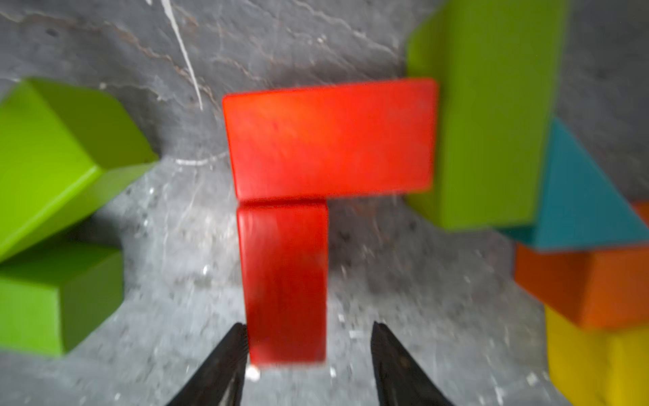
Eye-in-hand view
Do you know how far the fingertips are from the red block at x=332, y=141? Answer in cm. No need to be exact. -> ~7 centimeters.
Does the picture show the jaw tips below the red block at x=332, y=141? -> Yes.
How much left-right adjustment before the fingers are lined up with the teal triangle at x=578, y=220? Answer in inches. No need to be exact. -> Right: 3 inches.
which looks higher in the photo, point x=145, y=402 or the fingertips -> The fingertips.
